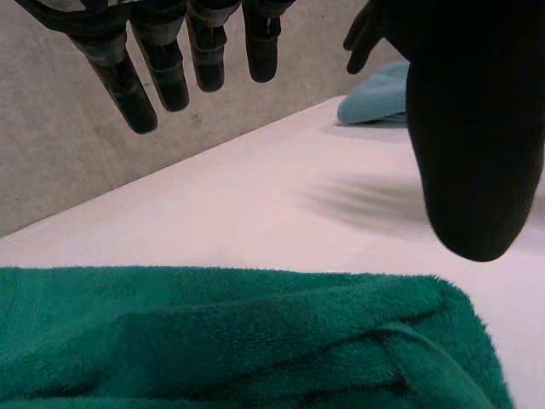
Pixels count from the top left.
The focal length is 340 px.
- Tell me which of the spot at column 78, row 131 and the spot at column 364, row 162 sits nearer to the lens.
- the spot at column 364, row 162
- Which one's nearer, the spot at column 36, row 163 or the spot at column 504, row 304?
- the spot at column 504, row 304
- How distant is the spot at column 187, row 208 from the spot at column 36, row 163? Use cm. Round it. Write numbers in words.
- thirty-three centimetres
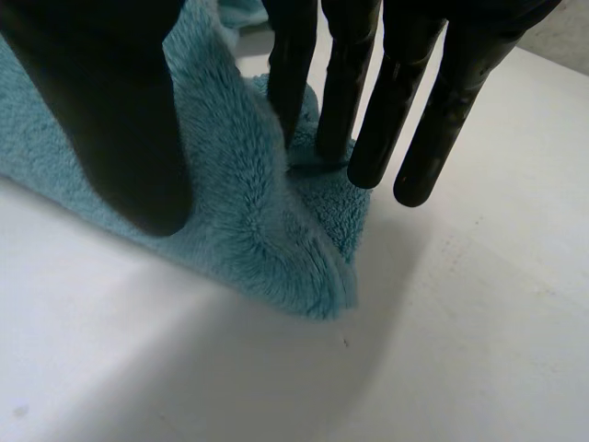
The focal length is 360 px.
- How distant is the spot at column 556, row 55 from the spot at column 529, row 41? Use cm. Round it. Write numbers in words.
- four centimetres
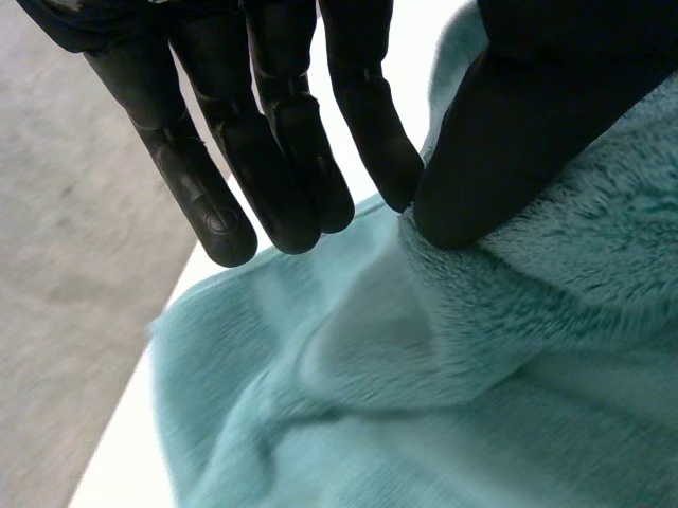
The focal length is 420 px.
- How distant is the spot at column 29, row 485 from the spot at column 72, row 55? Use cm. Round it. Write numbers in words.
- fifty-two centimetres
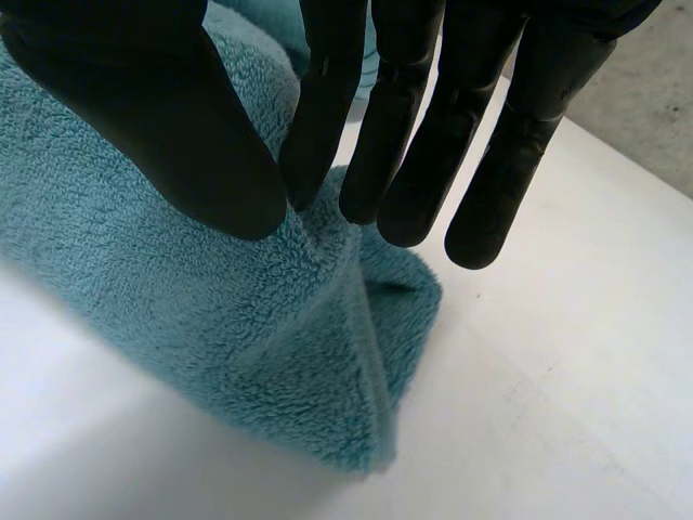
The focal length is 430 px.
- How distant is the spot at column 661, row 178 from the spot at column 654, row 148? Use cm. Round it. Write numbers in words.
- four centimetres
